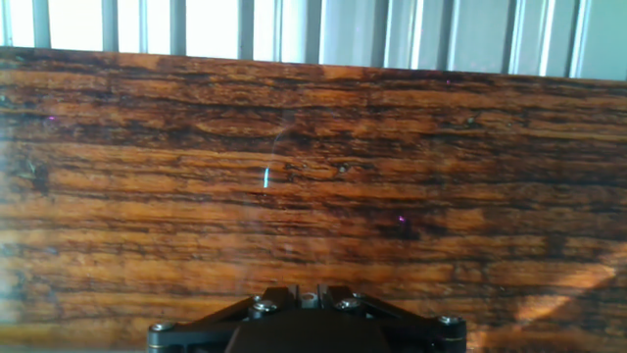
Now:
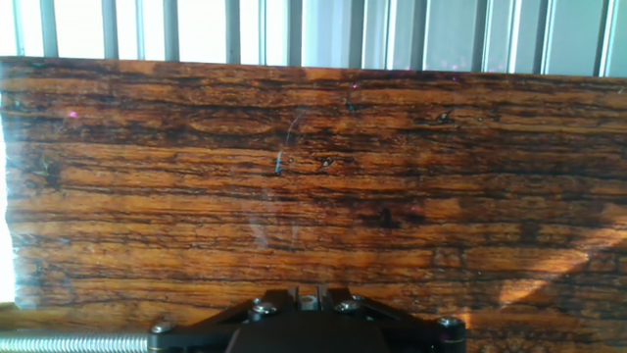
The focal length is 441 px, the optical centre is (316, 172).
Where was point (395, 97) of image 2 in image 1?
[419, 99]
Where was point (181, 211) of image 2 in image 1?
[183, 219]
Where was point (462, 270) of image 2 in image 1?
[484, 285]
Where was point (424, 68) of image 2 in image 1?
[451, 68]
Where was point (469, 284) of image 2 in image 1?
[490, 301]
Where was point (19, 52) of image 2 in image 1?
[6, 42]
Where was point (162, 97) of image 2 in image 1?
[165, 94]
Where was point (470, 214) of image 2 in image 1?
[495, 225]
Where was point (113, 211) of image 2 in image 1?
[107, 218]
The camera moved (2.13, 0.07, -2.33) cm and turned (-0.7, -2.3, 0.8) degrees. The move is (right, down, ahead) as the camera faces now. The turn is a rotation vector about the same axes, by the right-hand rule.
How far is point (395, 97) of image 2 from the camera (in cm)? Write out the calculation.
Same point in image 1: (419, 99)
Lens distortion: small
With the camera's turn undone = (419, 99) rotated by (0.7, 2.3, -0.8) degrees = (437, 91)
Parallax in x = 437 − 395 = 42 px
Pixels from centre = 437 − 316 = 121 px
Depth = (focal length × move right − pixels from centre × move ahead) / parallax = (441 × 2.13 − 121 × (-2.33)) / 42 = (939.33 − (-281.93)) / 42 = 1221.26 / 42 = 29.1 cm
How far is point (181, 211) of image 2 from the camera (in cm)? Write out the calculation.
Same point in image 1: (183, 219)
Lens distortion: small
With the camera's turn undone = (183, 219) rotated by (0.7, 2.3, -0.8) degrees = (203, 215)
Parallax in x = 203 − 181 = 22 px
Pixels from centre = 203 − 316 = -113 px
Depth = (focal length × move right − pixels from centre × move ahead) / parallax = (441 × 2.13 − (-113) × (-2.33)) / 22 = (939.33 − 263.29) / 22 = 676.04 / 22 = 30.7 cm
